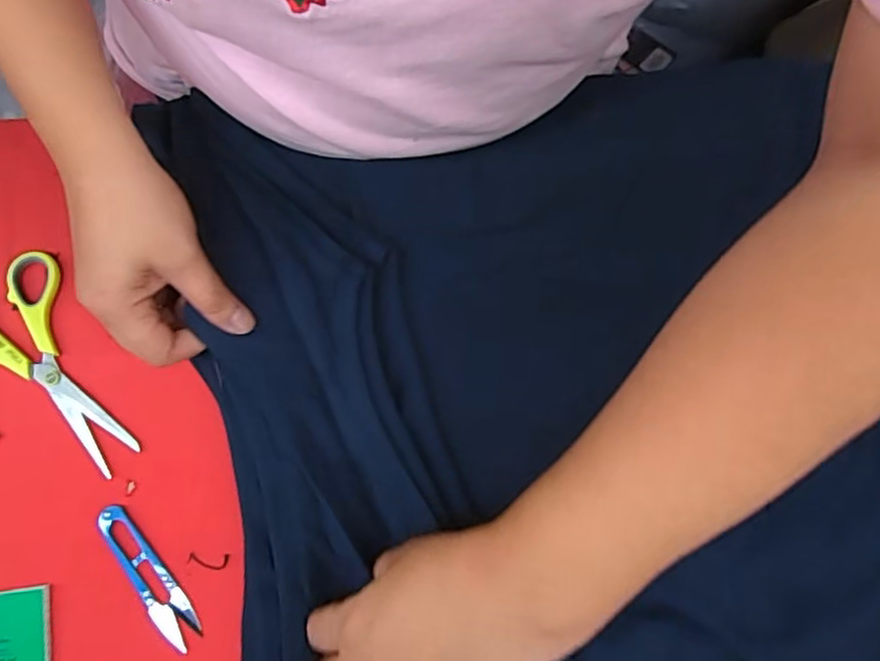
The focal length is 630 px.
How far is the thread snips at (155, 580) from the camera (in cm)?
41.9
